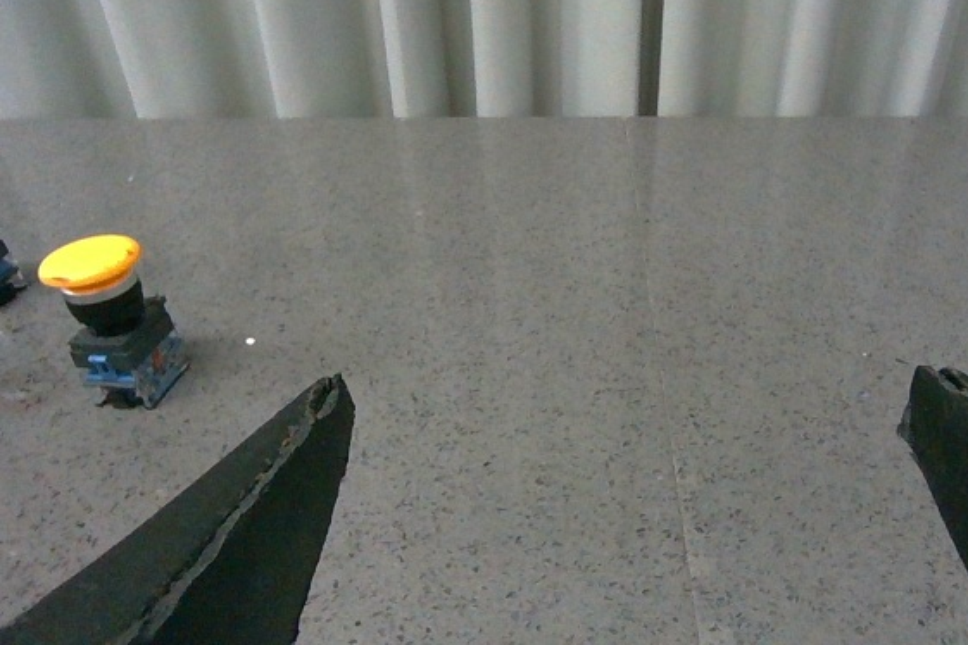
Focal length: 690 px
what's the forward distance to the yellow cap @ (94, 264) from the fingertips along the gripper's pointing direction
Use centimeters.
17.2 centimeters
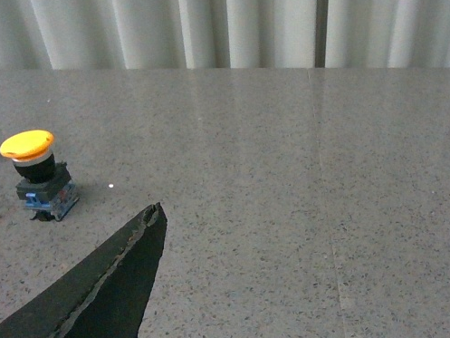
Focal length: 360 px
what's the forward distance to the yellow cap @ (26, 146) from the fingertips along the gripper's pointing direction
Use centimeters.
17.2 centimeters
